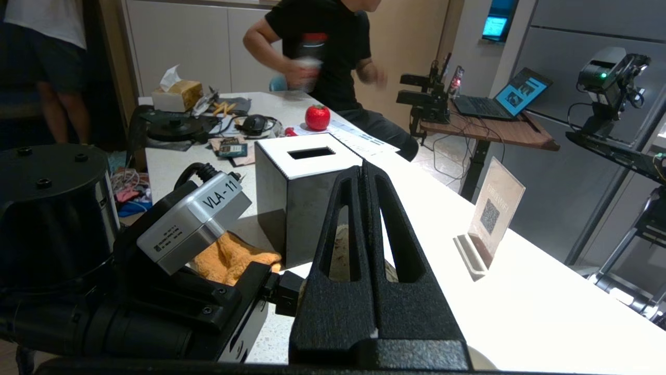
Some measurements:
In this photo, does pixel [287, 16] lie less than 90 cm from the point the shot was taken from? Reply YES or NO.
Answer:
NO
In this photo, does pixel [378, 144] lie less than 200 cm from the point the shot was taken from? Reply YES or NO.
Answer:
YES
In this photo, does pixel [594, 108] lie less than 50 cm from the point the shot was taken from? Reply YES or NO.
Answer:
NO
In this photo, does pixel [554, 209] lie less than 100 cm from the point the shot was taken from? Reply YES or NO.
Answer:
NO
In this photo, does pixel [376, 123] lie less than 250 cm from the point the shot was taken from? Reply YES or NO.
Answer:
YES
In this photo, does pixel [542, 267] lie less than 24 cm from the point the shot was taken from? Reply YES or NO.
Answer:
NO
